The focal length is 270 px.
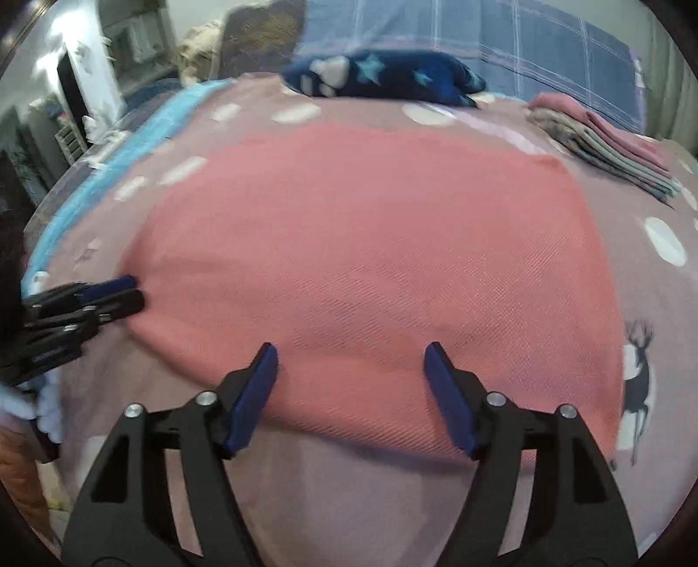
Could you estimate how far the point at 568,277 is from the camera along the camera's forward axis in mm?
137

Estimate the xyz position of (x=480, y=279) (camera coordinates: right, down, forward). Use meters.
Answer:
(0.078, 0.002, 0.146)

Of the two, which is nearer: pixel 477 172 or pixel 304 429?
pixel 304 429

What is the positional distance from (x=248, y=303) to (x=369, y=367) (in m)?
0.081

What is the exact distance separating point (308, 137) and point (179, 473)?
33.5 cm

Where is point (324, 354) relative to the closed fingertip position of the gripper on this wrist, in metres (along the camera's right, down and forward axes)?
(-0.014, 0.004, 0.003)

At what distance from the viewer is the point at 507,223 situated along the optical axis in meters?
0.171

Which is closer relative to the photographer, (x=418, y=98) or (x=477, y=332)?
(x=477, y=332)

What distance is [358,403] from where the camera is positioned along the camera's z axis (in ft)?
0.386

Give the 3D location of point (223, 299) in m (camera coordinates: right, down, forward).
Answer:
(-0.080, 0.015, 0.156)

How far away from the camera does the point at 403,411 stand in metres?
0.112

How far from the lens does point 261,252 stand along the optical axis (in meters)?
0.171

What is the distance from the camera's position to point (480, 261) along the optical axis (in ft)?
0.505

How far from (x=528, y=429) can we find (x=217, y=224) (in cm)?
22.5

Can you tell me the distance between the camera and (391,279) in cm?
15.3

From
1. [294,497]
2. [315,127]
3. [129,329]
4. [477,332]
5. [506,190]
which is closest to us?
[294,497]

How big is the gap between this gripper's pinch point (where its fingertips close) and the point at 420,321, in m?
0.039

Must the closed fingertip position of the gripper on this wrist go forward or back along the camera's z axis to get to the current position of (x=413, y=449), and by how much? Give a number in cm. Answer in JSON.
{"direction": "back", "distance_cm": 3.0}

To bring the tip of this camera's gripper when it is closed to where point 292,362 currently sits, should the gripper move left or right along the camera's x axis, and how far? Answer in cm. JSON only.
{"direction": "left", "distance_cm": 3.0}

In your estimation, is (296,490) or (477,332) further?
(477,332)

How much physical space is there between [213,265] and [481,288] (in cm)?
17.2

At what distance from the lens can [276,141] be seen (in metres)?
0.287

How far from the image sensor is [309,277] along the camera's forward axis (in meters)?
0.158

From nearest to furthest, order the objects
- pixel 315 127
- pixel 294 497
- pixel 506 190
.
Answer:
pixel 294 497
pixel 506 190
pixel 315 127

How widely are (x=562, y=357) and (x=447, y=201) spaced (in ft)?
0.452

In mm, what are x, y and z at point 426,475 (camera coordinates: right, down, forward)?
(35, 90, 93)

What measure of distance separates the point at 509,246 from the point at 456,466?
139 mm
